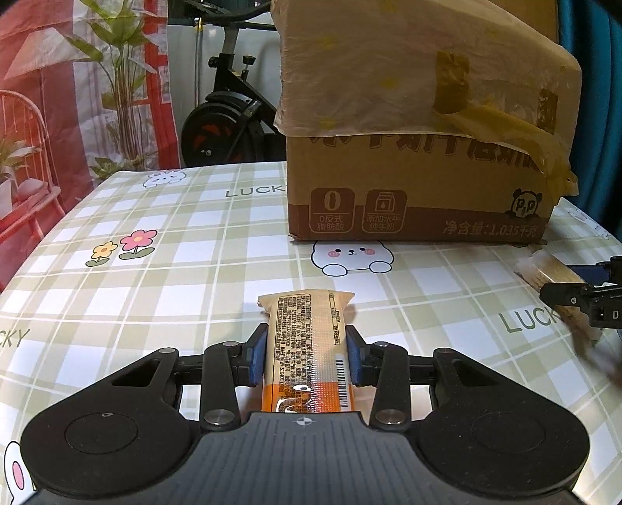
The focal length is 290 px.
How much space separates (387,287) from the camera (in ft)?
0.72

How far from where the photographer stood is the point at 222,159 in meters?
1.22

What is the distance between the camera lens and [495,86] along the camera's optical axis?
0.16 meters

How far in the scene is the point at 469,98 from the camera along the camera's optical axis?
17.2 cm

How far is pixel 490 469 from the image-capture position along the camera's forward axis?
0.121 feet

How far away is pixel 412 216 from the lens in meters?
0.24

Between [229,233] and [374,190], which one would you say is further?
[229,233]

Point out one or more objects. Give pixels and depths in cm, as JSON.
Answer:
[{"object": "snack bar", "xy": [306, 350], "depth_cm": 12.5}]

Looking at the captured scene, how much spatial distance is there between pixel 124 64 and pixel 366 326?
3.352 ft

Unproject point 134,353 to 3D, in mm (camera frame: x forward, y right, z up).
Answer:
(162, -119, -61)

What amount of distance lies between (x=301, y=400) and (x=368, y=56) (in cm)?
20.6

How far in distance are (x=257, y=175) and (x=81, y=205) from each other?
11.40 inches

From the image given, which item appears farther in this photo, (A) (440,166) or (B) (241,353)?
(A) (440,166)

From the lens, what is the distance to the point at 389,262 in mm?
242

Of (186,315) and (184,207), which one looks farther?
(184,207)

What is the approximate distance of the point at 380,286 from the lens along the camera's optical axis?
8.64 inches

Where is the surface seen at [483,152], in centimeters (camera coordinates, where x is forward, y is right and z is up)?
(20.0, 14.6, 9.4)

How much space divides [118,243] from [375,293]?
0.26 m
